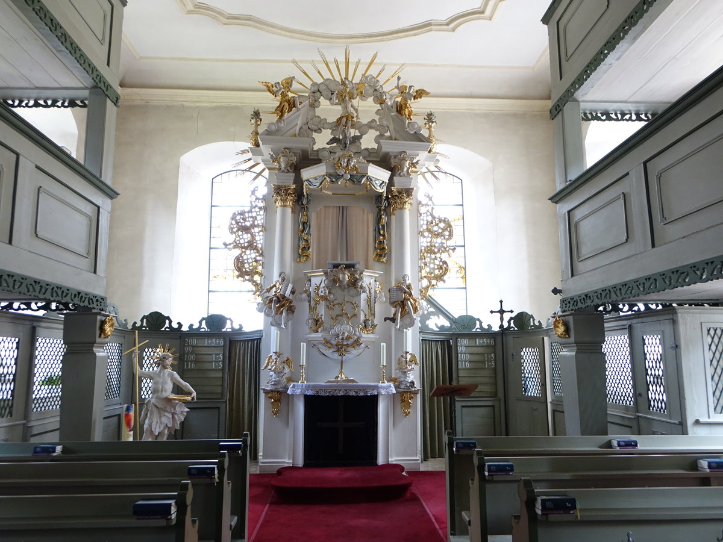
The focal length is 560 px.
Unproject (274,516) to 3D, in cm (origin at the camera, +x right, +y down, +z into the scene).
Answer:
(-89, 252, 573)

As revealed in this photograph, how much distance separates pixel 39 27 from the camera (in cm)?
473

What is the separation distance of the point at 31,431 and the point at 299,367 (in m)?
3.35

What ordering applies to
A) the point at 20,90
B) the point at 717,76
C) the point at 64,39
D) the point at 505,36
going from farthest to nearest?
the point at 505,36
the point at 20,90
the point at 64,39
the point at 717,76

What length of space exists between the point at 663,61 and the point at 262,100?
760 centimetres

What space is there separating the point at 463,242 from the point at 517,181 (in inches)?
66.7

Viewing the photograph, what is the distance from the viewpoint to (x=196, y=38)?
32.8 ft

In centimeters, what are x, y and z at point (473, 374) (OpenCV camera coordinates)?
(193, 178, 960)

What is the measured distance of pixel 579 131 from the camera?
5.76 m

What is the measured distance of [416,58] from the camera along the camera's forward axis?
35.2ft

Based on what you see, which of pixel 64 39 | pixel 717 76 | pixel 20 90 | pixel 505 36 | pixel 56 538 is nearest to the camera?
pixel 56 538

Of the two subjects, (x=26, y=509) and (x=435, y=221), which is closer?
(x=26, y=509)

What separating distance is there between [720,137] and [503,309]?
784 cm

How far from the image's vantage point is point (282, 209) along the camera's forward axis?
8.24 m

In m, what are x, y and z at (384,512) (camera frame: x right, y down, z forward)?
(0.24, 2.54, 5.88)

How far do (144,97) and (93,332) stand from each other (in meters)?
7.01

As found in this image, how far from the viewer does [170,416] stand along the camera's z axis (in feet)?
24.5

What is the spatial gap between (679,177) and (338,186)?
5249 mm

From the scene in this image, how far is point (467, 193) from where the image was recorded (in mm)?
12133

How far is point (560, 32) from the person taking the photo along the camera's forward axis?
6.03 meters

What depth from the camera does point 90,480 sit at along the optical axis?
11.5 feet

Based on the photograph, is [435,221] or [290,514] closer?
[290,514]
